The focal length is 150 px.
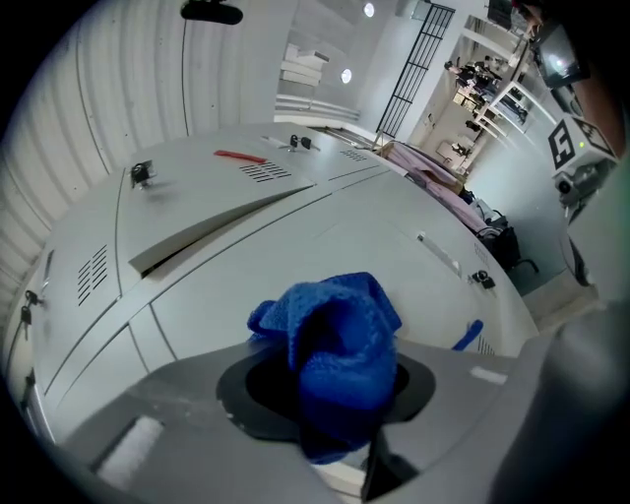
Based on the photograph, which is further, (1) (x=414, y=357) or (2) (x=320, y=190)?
(2) (x=320, y=190)

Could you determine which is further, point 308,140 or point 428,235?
point 308,140

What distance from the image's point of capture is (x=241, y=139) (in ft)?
0.953

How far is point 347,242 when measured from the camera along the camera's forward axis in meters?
0.169

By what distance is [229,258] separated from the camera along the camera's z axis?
126 millimetres

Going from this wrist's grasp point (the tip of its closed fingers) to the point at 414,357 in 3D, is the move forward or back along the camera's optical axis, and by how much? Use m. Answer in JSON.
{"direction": "back", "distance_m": 0.053}

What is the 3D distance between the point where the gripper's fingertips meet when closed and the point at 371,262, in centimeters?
8.5

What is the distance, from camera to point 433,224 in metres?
0.256

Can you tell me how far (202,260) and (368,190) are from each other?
27.6 centimetres

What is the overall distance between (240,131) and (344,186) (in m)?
0.375

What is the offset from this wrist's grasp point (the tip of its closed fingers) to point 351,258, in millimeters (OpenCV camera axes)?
(28, -49, 47)

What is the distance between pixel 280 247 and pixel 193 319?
0.099m

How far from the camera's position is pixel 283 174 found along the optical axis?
219 mm

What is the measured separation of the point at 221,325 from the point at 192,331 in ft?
0.082

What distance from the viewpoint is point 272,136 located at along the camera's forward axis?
33.8cm

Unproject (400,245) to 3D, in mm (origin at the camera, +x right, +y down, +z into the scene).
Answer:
(113, -12, 189)

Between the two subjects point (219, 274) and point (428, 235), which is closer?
point (219, 274)

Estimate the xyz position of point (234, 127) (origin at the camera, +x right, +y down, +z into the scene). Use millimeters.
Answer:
(-270, -413, 357)

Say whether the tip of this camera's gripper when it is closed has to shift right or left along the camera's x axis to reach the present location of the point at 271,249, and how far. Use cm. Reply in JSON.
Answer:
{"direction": "left", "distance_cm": 5.4}

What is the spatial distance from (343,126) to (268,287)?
4.786 metres

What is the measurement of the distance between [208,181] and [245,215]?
0.275 feet

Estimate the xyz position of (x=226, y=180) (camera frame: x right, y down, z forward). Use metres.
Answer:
(-0.125, -0.102, 0.173)

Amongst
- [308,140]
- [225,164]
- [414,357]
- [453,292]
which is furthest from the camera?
[308,140]

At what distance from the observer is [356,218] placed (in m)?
0.199

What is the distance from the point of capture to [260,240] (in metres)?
0.144

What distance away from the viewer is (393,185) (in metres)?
0.309

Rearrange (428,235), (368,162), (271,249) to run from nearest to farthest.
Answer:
(271,249)
(428,235)
(368,162)
